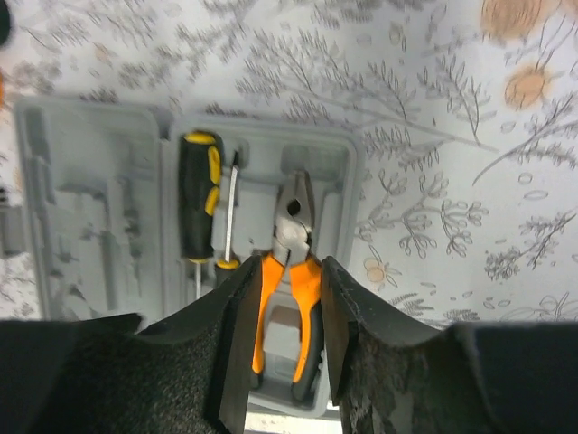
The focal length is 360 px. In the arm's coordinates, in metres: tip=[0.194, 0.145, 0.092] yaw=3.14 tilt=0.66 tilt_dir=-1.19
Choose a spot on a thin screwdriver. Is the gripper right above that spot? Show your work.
Thin screwdriver: at (226, 266)
Going straight down, the gripper lands at: (322, 224)
Offset right in the picture ≈ -0.064 m
Offset up in the picture ≈ -0.033 m
Picture right, in the arm's axes = (cos(yaw), sin(yaw)) = (cos(3.14), sin(3.14)) = (-1.000, 0.002)
Picture up, in the arm's axes = (-sin(yaw), cos(yaw)) = (-0.002, -1.000)
Move = offset right × picture right + offset up × picture up = -0.064 × (-1.000, 0.002) + (-0.033) × (-0.002, -1.000) = (0.064, 0.033) m
Goal = tip + move = (0.194, 0.145) + (0.064, 0.033) = (0.258, 0.178) m
Length of the move = √(0.064² + 0.033²) = 0.072 m
Lined up (within 0.02 m)? 0.072 ≥ 0.02, so no
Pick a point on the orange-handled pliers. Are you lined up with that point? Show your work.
Orange-handled pliers: at (290, 255)
Going straight down, the gripper lands at: (322, 224)
Offset right in the picture ≈ -0.021 m
Offset up in the picture ≈ -0.022 m
Picture right, in the arm's axes = (cos(yaw), sin(yaw)) = (cos(3.14), sin(3.14)) = (-1.000, 0.002)
Picture up, in the arm's axes = (-sin(yaw), cos(yaw)) = (-0.002, -1.000)
Move = offset right × picture right + offset up × picture up = -0.021 × (-1.000, 0.002) + (-0.022) × (-0.002, -1.000) = (0.021, 0.022) m
Goal = tip + move = (0.194, 0.145) + (0.021, 0.022) = (0.215, 0.167) m
Length of the move = √(0.021² + 0.022²) = 0.030 m
Lined up (within 0.02 m)? 0.030 ≥ 0.02, so no
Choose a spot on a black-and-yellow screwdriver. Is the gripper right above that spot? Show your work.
Black-and-yellow screwdriver: at (200, 153)
Going straight down, the gripper lands at: (322, 224)
Offset right in the picture ≈ -0.077 m
Offset up in the picture ≈ 0.041 m
Picture right, in the arm's axes = (cos(yaw), sin(yaw)) = (cos(3.14), sin(3.14)) = (-1.000, 0.002)
Picture up, in the arm's axes = (-sin(yaw), cos(yaw)) = (-0.002, -1.000)
Move = offset right × picture right + offset up × picture up = -0.077 × (-1.000, 0.002) + 0.041 × (-0.002, -1.000) = (0.077, -0.041) m
Goal = tip + move = (0.194, 0.145) + (0.077, -0.041) = (0.271, 0.104) m
Length of the move = √(0.077² + (-0.041)²) = 0.087 m
Lined up (within 0.02 m)? 0.087 ≥ 0.02, so no
